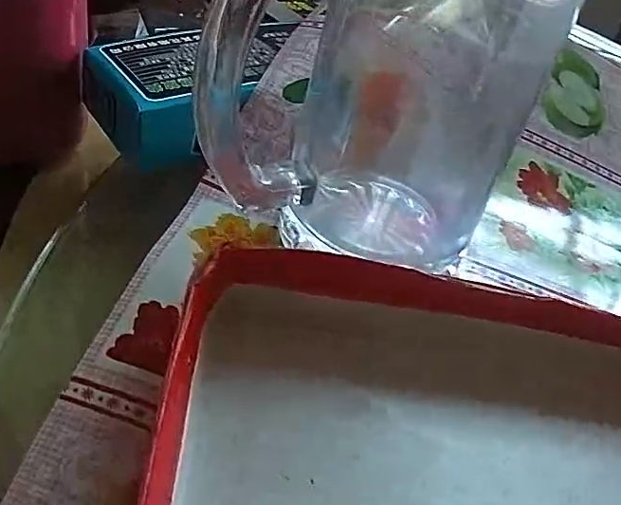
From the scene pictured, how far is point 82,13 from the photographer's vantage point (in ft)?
0.94

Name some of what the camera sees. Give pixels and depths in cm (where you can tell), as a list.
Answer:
- clear plastic jug (419, 73)
- red-rimmed tray (447, 289): 20.1 cm
- maroon flask (27, 35): 26.6 cm
- blue box (150, 86): 26.0 cm

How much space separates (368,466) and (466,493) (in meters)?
0.03

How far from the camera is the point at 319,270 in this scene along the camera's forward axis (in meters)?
0.20

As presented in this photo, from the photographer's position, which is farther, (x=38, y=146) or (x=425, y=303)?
(x=38, y=146)

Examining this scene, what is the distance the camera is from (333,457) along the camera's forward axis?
17.1 centimetres

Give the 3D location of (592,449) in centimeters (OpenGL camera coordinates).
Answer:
(10.5, -7.0, -19.0)

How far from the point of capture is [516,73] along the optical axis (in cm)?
18.7

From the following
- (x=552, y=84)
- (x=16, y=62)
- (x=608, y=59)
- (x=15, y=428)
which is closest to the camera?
(x=15, y=428)

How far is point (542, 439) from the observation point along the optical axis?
0.621 feet

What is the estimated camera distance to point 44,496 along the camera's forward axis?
14.7cm

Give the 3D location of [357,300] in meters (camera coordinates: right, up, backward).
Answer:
(0.016, -0.017, -0.203)

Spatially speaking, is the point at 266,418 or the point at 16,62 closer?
the point at 266,418

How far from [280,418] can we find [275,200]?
77 mm

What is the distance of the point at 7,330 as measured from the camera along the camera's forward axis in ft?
0.63

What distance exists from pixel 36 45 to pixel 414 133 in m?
0.21

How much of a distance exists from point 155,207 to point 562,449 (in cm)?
19.5

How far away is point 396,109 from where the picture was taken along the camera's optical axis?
7.46 inches
